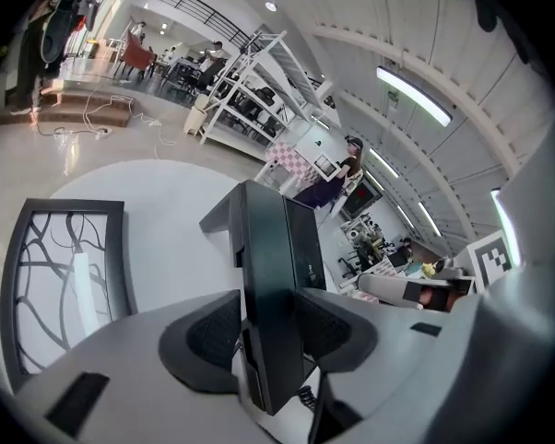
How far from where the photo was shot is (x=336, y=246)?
299.6 centimetres

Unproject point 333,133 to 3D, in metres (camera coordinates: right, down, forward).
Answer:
(2.195, -3.431, 4.707)

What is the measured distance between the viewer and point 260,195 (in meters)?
0.111

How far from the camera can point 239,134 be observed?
8.699 ft

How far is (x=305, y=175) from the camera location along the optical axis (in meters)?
1.687

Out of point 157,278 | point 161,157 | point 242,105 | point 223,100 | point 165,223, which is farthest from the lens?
point 242,105

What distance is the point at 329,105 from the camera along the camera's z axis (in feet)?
14.650

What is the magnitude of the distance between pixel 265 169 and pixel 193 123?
1.302 metres

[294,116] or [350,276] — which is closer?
[350,276]

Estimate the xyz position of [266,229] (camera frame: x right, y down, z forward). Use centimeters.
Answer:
(-0.8, 0.6, 10.7)

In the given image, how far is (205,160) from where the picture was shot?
152.2cm

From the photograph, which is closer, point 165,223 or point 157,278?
point 157,278

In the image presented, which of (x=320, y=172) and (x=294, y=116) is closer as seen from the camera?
(x=320, y=172)

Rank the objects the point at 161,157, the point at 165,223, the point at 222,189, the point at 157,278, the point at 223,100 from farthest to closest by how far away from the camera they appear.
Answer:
the point at 223,100, the point at 161,157, the point at 222,189, the point at 165,223, the point at 157,278

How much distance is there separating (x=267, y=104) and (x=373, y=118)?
7.858 ft

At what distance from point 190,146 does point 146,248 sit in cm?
197.2

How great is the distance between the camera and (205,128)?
1.736 m

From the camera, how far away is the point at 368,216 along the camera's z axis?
523.3cm

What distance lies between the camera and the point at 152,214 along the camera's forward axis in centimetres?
12.4

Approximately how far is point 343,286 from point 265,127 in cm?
373.8

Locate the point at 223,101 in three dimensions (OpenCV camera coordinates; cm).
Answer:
(-67.8, -159.5, 141.0)

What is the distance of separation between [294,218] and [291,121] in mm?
3757

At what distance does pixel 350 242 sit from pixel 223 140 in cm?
461.0
